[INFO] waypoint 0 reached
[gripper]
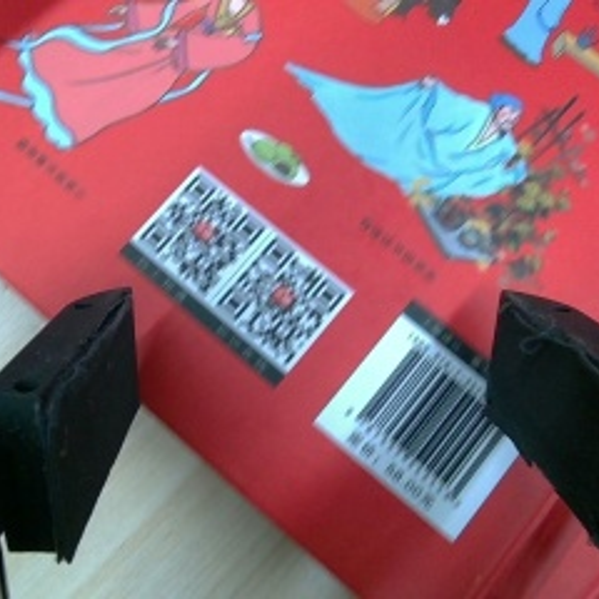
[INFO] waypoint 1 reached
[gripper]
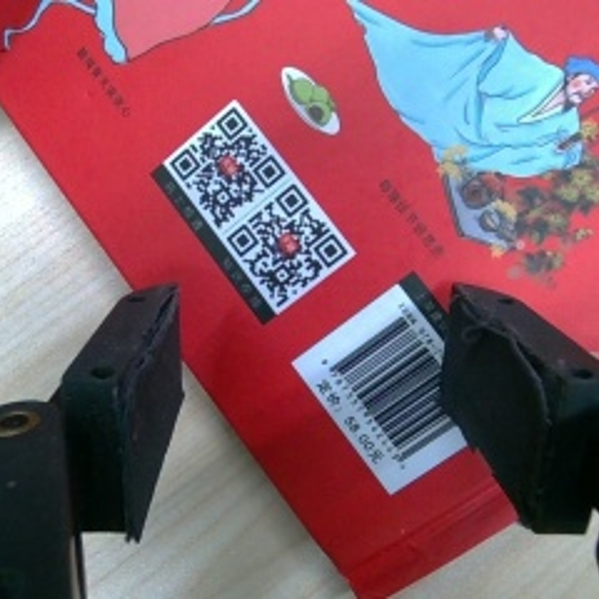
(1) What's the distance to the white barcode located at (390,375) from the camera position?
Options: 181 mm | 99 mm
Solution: 99 mm
